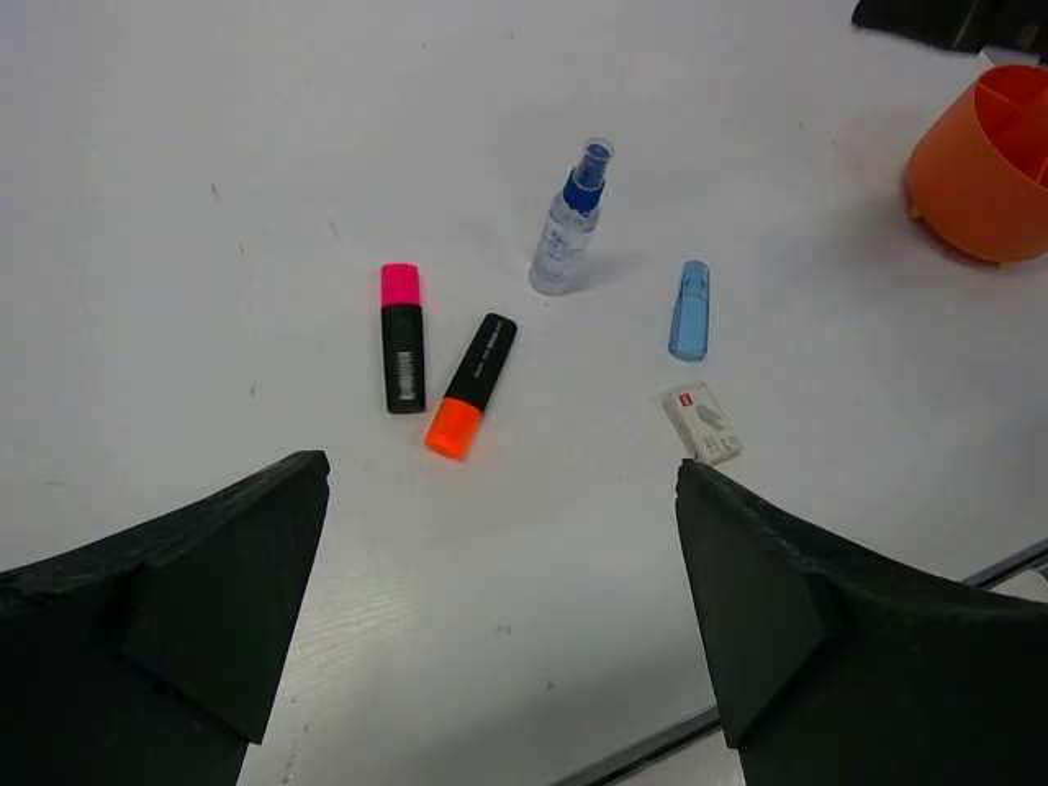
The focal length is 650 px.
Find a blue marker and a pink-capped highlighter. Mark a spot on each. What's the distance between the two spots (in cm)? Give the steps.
Blue marker: pixel (690, 331), depth ≈ 46.1 cm
Pink-capped highlighter: pixel (402, 290), depth ≈ 42.6 cm
Offset across the image ≈ 20.1 cm
Depth offset = 46.1 − 42.6 = 3.5 cm
Straight-line distance = √(offset across the image² + depth offset²) = √(20.1² + 3.5²) = 20.4 cm
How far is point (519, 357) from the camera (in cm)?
44.0
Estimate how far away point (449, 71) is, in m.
0.535
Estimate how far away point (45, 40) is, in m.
0.473
